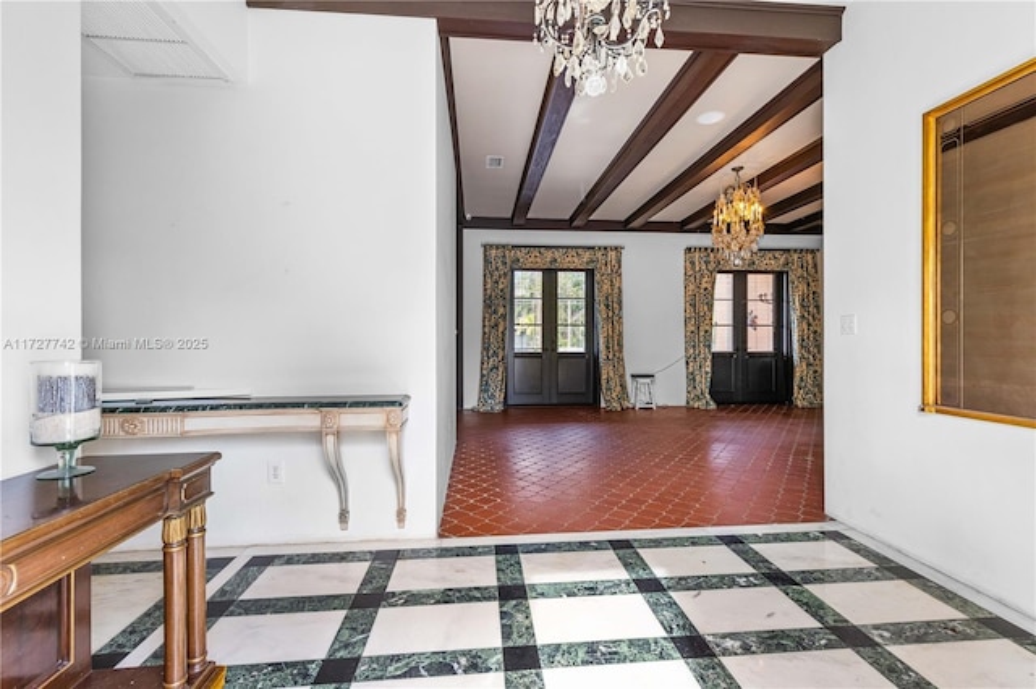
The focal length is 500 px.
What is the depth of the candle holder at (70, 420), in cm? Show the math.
Edge pixels: (65, 360), (65, 480)
Physical span ≈ 31.7 cm
Span in the image = 480 - 360 = 120 px
Depth = focal length * physical span / span in the image = 500 * 31.7 / 120 = 132.1 cm
